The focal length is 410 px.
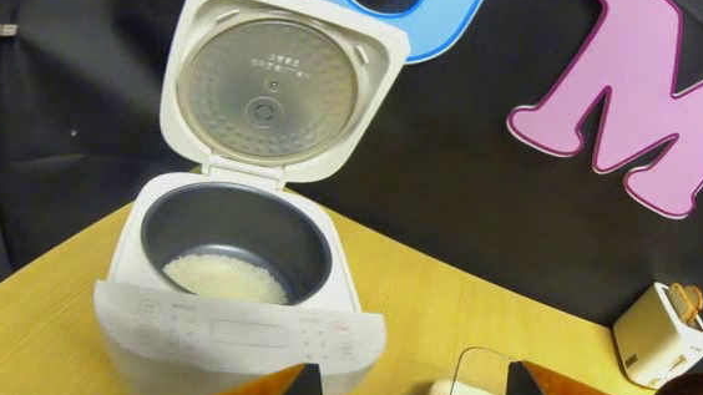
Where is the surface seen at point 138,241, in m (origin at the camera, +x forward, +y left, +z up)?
(0.350, 0.209, -0.048)

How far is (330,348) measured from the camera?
27.9cm

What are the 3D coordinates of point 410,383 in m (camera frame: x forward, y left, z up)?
(0.479, -0.070, -0.283)

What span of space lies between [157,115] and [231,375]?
645 mm

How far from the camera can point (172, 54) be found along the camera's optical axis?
35.8 cm

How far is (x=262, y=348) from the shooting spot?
10.12 inches

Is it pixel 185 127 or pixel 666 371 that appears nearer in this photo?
pixel 185 127

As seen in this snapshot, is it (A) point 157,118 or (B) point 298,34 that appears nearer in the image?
(B) point 298,34

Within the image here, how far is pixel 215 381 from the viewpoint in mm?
237

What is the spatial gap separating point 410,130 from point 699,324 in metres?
0.713

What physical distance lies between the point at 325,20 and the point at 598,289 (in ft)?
2.372

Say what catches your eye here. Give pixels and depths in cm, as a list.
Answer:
- toaster (662, 333): 53.4 cm
- little rice (228, 277): 48.4 cm
- white rice cooker (232, 333): 25.8 cm

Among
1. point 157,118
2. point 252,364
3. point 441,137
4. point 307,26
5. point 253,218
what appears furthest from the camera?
point 157,118

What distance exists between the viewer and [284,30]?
14.38 inches

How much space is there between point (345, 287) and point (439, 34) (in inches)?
14.28

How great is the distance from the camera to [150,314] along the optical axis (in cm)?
24.2

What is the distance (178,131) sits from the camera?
16.92 inches

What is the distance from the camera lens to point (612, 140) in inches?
18.13
